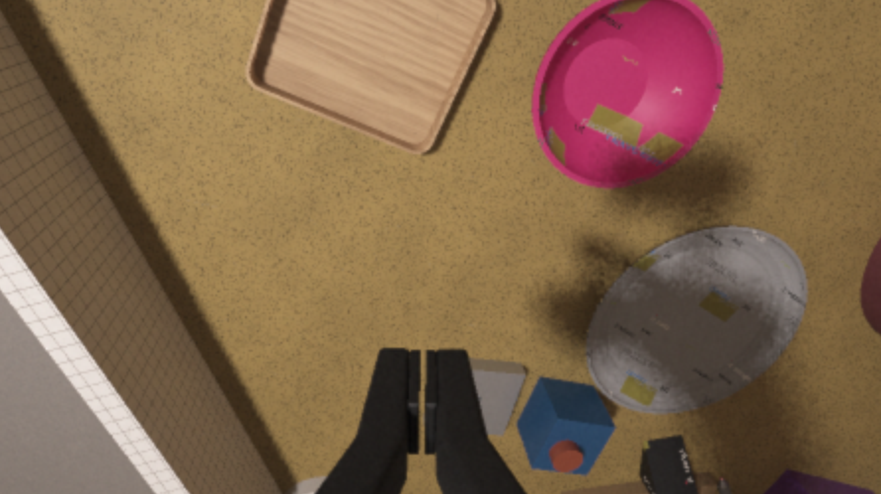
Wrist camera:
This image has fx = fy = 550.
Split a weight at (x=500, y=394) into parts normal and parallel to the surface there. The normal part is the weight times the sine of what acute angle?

90°.

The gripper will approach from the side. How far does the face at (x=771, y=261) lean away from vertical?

68°.

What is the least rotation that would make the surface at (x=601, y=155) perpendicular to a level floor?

43°.

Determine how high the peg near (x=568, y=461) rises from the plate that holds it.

1 cm.

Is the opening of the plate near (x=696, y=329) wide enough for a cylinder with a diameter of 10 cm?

Yes.

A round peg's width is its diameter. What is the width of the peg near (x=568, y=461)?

3 cm.

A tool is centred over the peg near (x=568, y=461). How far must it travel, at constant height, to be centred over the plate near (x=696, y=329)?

16 cm.

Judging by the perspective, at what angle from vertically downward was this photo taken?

29°.

